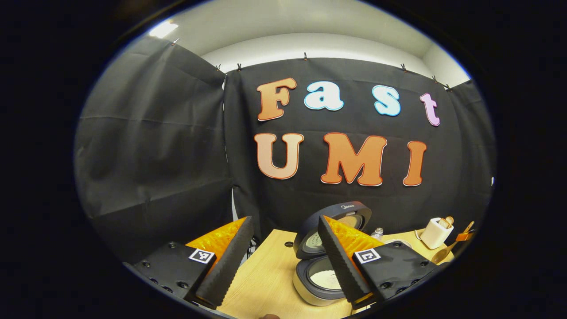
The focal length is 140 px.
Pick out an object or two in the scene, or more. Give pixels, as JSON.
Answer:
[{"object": "wooden spoon", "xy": [442, 253]}, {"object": "open rice cooker", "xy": [325, 277]}]

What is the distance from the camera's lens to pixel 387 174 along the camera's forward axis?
632 millimetres

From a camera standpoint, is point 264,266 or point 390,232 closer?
point 264,266

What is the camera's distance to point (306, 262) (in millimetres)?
342

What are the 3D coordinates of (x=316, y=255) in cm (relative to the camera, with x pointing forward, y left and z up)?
(34.2, -10.3, -33.6)

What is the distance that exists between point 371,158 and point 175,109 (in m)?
1.08

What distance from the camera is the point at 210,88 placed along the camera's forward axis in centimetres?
79.1

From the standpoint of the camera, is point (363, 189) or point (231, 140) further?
point (231, 140)

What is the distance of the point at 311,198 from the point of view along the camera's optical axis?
0.81m

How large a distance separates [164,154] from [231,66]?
1.02 meters

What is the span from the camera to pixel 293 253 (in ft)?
1.90

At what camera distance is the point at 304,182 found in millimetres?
814

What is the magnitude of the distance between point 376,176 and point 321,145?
1.224ft

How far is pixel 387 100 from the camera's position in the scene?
604 mm

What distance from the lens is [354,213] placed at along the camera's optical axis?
0.29m

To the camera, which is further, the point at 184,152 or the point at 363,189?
the point at 363,189

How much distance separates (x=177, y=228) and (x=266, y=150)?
2.428 ft

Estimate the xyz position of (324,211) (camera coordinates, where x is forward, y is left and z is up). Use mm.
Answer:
(295, -95, -129)
